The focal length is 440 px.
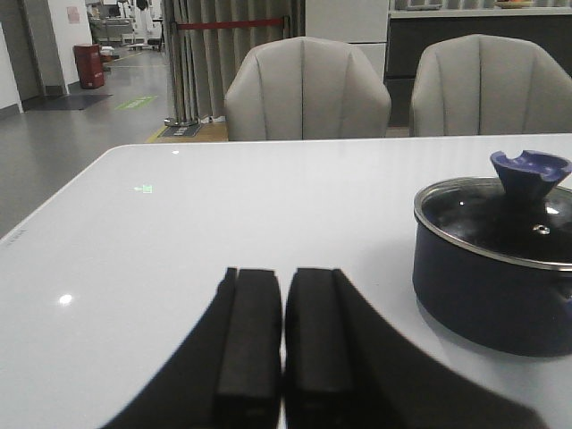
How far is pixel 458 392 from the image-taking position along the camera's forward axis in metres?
0.07

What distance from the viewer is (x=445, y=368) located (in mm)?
74

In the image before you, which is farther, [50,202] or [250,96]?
[250,96]

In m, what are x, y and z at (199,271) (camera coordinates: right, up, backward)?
(-0.093, -0.081, -0.467)

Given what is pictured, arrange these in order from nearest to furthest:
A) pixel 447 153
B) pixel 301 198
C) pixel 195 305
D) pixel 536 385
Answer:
pixel 536 385, pixel 195 305, pixel 301 198, pixel 447 153

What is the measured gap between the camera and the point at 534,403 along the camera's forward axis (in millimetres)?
305

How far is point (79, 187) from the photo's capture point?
69.4 centimetres

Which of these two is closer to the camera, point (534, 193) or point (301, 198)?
point (534, 193)

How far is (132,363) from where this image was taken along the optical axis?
0.35 metres

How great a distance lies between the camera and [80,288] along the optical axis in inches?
17.48

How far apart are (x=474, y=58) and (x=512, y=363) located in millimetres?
1161

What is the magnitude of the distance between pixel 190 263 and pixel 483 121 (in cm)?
112.7

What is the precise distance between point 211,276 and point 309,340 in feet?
1.26

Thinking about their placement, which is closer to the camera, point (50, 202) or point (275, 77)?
point (50, 202)

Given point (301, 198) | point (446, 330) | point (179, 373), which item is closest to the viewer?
point (179, 373)

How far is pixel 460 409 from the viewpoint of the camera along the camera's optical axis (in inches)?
2.43

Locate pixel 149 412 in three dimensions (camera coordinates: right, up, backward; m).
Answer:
(-0.019, -0.030, -0.062)

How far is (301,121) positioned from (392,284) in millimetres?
981

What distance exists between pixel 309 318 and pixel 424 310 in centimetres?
33.8

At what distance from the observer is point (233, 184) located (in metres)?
0.69

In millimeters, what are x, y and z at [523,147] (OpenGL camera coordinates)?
(440, 87, -821)

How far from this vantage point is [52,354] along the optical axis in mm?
360

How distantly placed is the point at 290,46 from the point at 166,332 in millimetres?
1107
